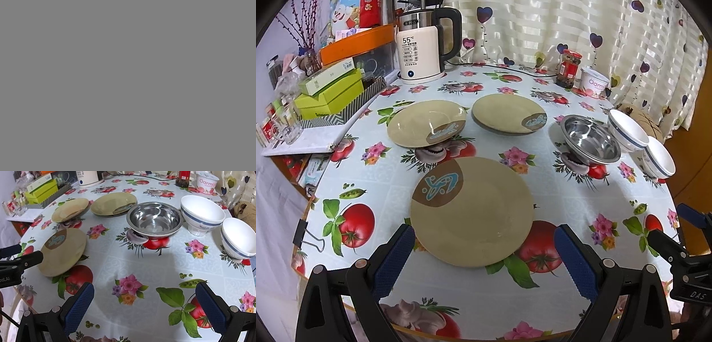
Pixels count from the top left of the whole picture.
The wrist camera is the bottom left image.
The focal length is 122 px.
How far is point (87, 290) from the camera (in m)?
0.091
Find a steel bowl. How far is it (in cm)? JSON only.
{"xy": [156, 220], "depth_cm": 30.9}
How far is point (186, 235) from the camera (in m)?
0.280
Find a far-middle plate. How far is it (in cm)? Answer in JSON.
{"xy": [113, 204], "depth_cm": 37.3}
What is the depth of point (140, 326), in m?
0.158
